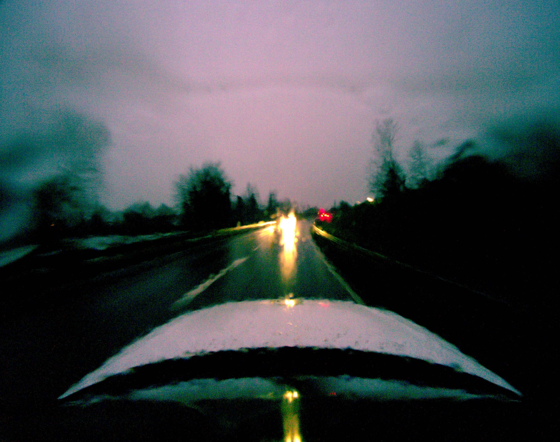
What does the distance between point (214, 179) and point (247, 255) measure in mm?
17682

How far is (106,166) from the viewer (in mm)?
9652

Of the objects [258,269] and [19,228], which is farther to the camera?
[19,228]

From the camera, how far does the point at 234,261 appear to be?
303 inches

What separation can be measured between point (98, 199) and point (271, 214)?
144 ft

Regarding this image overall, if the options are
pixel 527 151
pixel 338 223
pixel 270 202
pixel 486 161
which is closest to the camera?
pixel 527 151

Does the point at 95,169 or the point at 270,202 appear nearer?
the point at 95,169

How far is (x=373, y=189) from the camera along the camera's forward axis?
3290 centimetres

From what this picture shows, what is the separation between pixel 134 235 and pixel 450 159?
31.5m

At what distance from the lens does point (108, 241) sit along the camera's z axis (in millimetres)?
21079

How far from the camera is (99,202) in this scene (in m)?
9.47

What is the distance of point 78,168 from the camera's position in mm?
9618

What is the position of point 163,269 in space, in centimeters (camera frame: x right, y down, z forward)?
(-379, 153, 658)

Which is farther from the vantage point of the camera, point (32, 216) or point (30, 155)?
point (32, 216)

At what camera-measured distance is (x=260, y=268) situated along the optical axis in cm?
663

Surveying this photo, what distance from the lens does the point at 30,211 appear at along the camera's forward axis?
1664 cm

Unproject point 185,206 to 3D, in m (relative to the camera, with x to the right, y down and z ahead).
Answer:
(-20.42, -2.66, 43.25)

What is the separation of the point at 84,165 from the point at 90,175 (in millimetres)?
489

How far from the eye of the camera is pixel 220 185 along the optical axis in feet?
79.2

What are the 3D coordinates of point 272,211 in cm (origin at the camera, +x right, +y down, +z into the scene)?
(-302, -213, 5349)

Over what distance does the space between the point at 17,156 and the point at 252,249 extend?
32.4 ft

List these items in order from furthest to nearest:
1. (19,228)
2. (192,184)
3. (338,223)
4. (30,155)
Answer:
(192,184)
(338,223)
(19,228)
(30,155)

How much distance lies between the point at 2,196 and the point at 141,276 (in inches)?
723
